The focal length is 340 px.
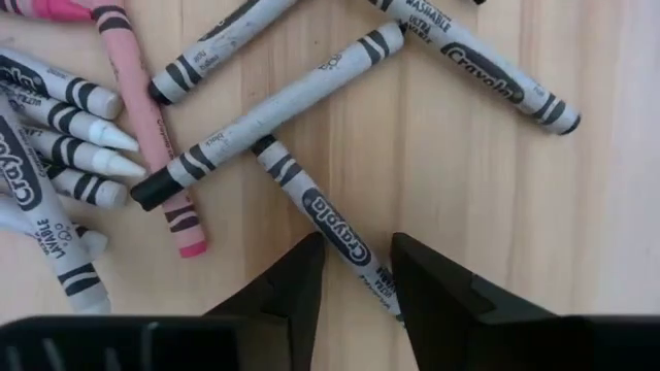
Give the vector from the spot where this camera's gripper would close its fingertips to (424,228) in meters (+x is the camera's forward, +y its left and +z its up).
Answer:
(-0.009, -0.018, 0.006)

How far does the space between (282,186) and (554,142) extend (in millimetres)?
81

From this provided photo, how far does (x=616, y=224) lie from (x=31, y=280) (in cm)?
17.8

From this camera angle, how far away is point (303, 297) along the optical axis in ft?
0.227

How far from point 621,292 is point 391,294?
7.5 cm

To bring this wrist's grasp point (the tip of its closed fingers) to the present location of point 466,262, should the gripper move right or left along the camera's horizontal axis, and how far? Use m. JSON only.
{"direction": "right", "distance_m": 0.032}

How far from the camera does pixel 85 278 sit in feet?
0.295

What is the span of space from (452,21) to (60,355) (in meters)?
0.103

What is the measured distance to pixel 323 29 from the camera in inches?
3.62

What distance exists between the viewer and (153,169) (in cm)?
9.2

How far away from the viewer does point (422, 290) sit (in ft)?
0.264

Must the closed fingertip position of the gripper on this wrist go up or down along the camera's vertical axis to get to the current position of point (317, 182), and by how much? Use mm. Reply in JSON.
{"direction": "up", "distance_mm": 20}

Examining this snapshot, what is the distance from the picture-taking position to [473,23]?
0.305 ft

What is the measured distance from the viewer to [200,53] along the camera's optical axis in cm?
8.8

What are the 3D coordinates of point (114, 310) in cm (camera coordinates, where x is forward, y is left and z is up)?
(10.0, 6.4, -3.7)

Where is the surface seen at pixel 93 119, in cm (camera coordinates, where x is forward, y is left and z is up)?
(8.8, 6.3, 1.8)

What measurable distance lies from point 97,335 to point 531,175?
0.357ft

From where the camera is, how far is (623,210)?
0.102m

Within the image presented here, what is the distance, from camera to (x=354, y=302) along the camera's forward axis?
103 mm

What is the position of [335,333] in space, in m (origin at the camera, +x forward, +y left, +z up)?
(0.104, -0.002, -0.046)

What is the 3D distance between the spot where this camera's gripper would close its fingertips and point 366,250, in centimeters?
1.2

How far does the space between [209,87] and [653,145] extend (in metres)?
0.132
